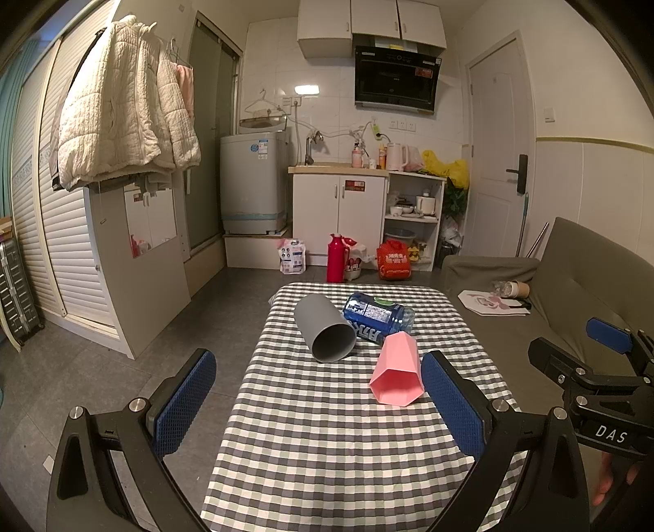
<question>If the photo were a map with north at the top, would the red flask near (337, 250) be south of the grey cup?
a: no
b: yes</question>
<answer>a: no</answer>
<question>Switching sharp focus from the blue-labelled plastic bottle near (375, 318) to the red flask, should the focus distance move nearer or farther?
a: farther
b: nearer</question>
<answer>a: farther</answer>
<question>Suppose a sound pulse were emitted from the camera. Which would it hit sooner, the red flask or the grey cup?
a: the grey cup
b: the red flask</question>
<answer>a: the grey cup</answer>
